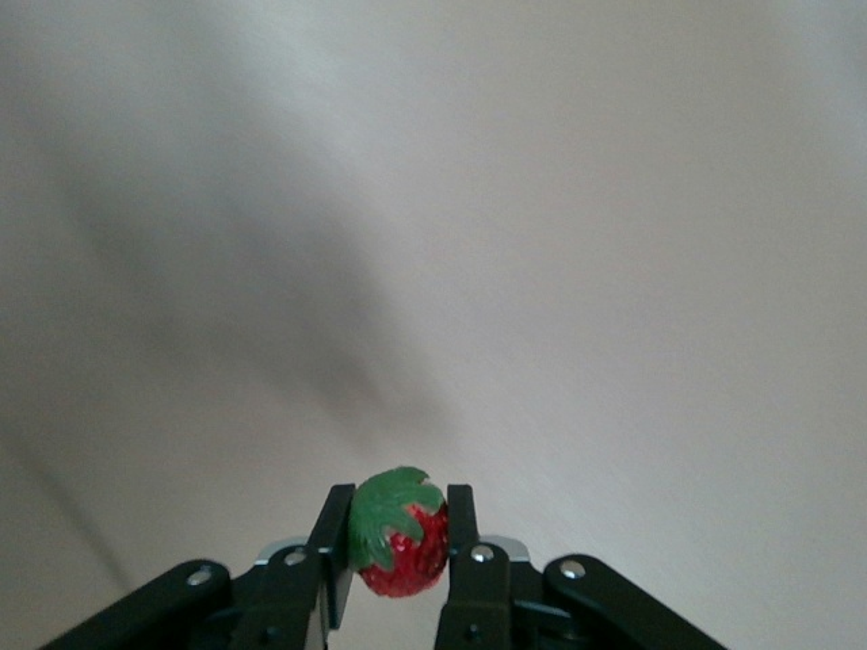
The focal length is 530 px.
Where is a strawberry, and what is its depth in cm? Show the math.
Location: (398, 513)
Edge pixels: (395, 469), (400, 596)
Apparent size = sqrt((400 - 395)^2 + (596 - 469)^2) = 127 px
Actual size: about 3.3 cm
Depth = focal length * actual size / apparent size = 530 * 3.3 / 127 = 13.8 cm
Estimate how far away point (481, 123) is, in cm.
24.9
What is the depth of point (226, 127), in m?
0.24
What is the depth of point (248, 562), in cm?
22.8
